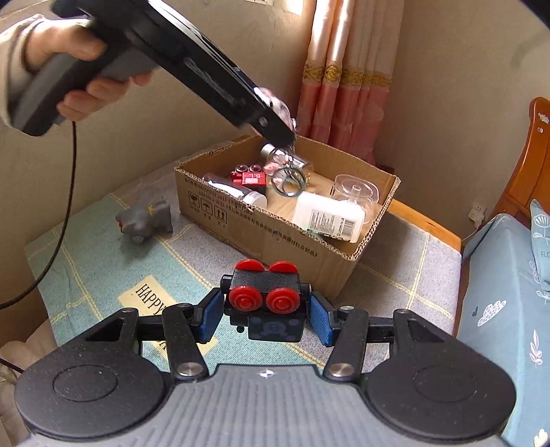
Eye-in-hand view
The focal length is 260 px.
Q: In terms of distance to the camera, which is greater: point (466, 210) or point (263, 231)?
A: Point (466, 210).
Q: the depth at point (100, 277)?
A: 26.6 cm.
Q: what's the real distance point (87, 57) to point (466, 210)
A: 151.7 cm.
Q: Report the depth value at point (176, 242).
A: 32.5 cm.
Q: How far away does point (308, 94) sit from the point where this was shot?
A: 65.3 cm.
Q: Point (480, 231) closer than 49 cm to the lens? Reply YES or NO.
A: NO.
